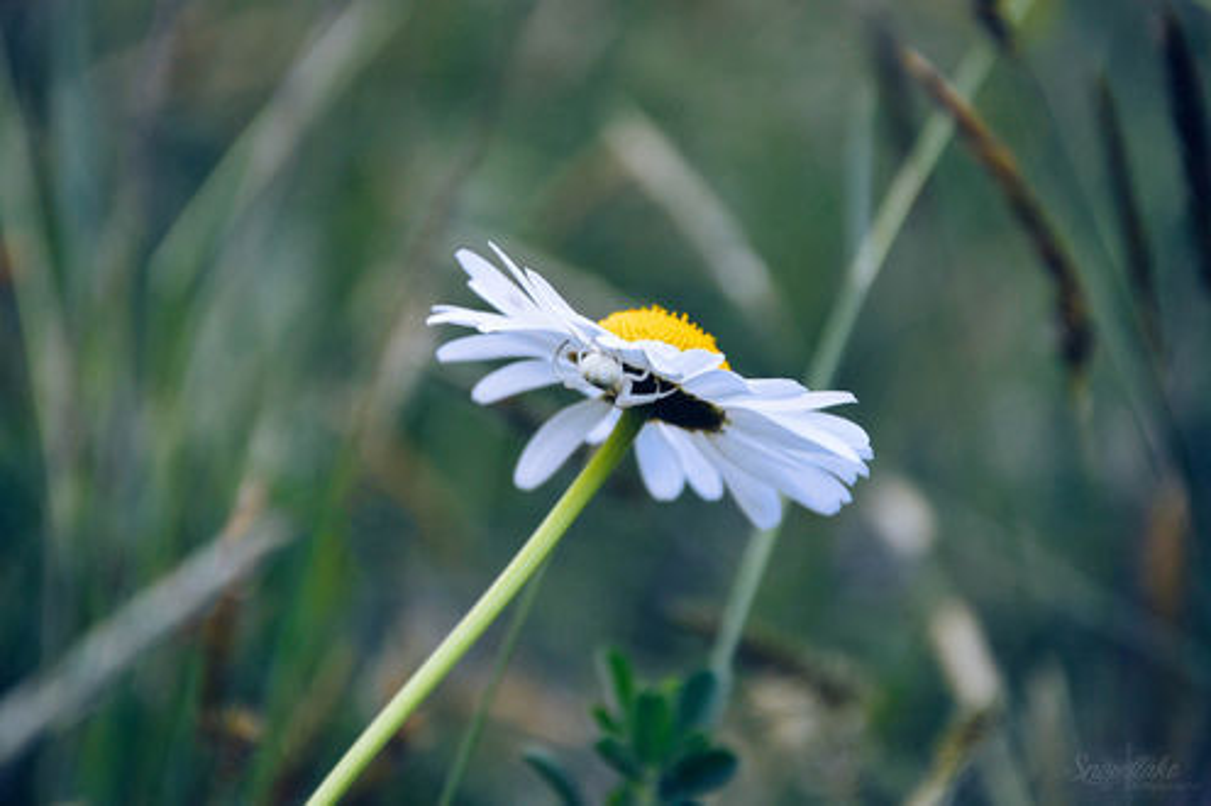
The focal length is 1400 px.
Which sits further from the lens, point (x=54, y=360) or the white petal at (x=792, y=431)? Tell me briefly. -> Farther: point (x=54, y=360)
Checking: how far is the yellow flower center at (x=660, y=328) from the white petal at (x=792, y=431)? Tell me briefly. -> 27mm
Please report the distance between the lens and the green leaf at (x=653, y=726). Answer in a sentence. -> The camera is 168mm from the green leaf at (x=653, y=726).
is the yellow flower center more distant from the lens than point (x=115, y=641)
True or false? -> false
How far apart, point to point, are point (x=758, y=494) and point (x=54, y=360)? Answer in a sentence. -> I get 139mm.
